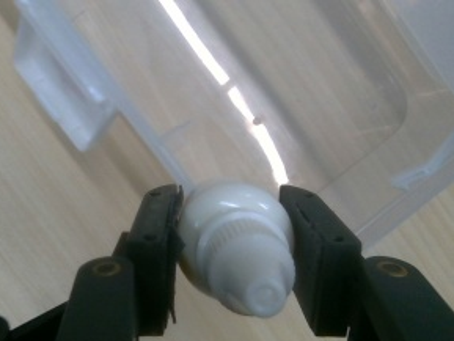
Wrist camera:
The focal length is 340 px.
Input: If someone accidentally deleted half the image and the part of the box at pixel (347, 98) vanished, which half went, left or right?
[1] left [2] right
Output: 2
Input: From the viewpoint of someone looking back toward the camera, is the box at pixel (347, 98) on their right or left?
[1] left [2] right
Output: 1
